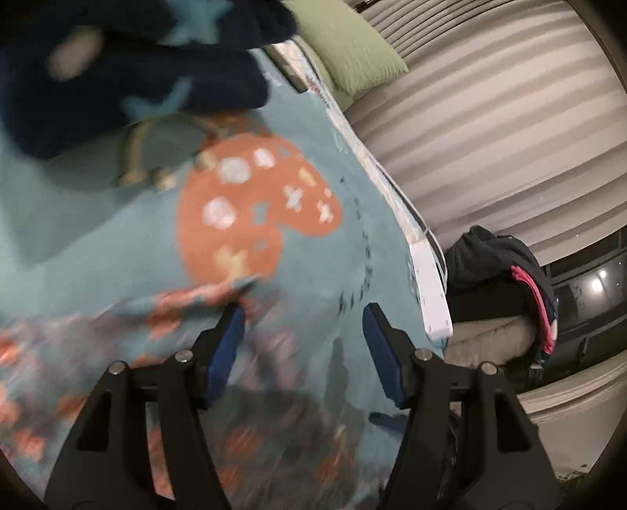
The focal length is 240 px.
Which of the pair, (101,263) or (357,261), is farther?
(357,261)

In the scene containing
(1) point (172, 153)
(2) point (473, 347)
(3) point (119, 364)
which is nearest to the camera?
(3) point (119, 364)

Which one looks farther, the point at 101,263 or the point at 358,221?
the point at 358,221

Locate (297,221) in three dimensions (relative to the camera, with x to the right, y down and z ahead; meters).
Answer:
(-0.004, -0.017, 0.161)

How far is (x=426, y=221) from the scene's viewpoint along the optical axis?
113.9 cm

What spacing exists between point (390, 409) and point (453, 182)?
110.4 centimetres

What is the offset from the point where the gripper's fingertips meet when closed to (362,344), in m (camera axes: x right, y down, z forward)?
(0.046, 0.039, 0.038)

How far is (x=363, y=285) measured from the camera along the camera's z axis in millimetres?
197

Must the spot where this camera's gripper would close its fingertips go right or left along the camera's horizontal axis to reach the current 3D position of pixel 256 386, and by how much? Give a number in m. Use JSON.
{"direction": "left", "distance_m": 0.023}

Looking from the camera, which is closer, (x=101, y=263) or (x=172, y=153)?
(x=101, y=263)

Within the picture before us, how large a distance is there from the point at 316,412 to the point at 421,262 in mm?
416

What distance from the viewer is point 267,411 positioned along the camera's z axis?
0.100 metres

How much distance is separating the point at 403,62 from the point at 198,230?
3.166 feet

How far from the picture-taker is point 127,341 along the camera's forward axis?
7.1 cm

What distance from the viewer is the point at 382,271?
0.241 m

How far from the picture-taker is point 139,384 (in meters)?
0.058

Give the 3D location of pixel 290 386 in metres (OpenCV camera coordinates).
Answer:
(-0.007, 0.077, 0.117)

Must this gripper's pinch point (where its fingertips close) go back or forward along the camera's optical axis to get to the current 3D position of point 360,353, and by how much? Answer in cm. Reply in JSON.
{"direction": "forward", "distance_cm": 3.3}

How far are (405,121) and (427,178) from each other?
29.3 centimetres

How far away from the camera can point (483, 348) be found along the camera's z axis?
0.502 m

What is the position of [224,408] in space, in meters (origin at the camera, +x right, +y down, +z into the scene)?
(-0.035, 0.072, 0.086)

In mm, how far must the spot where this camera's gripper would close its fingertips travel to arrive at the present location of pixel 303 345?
22

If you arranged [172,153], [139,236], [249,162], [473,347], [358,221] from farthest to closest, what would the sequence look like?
1. [473,347]
2. [358,221]
3. [249,162]
4. [172,153]
5. [139,236]

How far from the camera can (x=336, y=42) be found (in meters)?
0.608

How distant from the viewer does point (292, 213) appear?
16.0 cm

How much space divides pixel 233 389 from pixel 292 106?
271 mm

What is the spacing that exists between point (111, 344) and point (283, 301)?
9.3 centimetres
